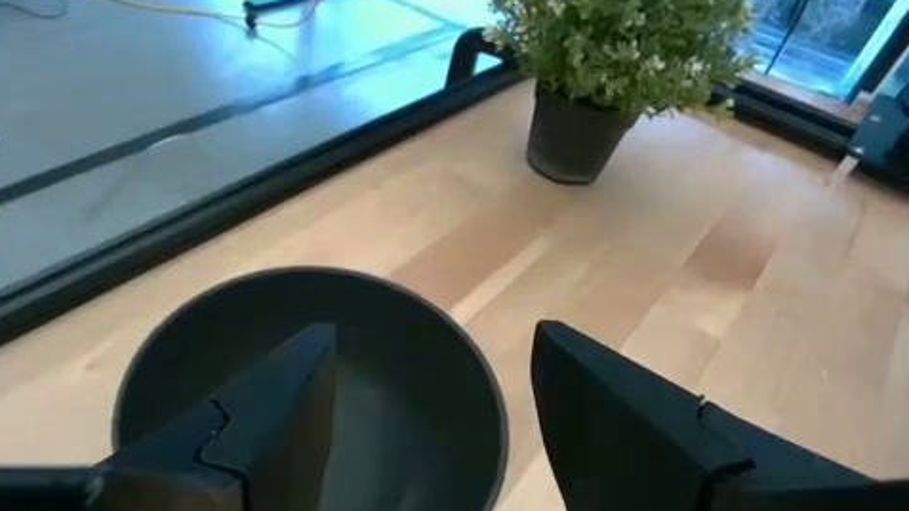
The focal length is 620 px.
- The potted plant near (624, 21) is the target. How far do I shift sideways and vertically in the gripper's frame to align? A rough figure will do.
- 15 centimetres to the right and 6 centimetres up
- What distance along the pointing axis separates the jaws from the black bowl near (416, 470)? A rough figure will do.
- ~14 centimetres
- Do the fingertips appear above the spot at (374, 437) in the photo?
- yes
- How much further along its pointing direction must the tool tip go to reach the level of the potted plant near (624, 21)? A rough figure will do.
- ~33 centimetres
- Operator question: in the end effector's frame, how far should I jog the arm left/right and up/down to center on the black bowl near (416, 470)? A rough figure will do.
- 1 centimetre to the right and 14 centimetres down
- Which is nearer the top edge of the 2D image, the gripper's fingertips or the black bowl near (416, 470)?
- the gripper's fingertips
